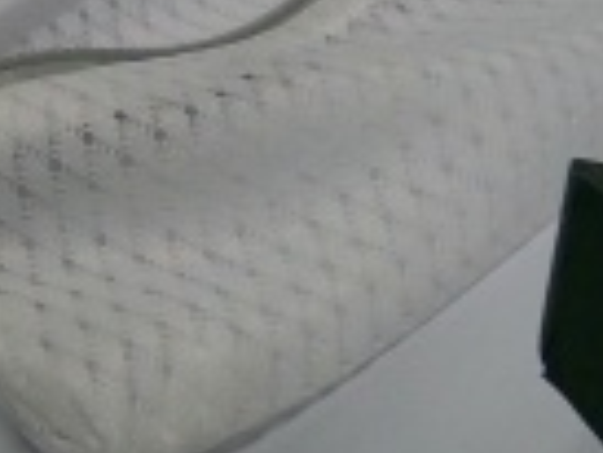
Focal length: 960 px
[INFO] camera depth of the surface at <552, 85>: 18.0 cm
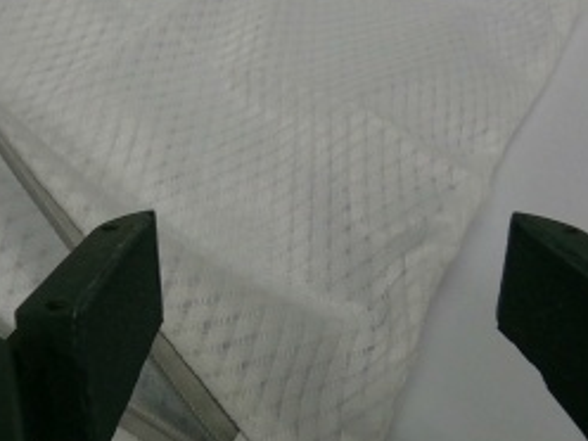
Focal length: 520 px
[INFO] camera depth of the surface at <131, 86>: 18.1 cm
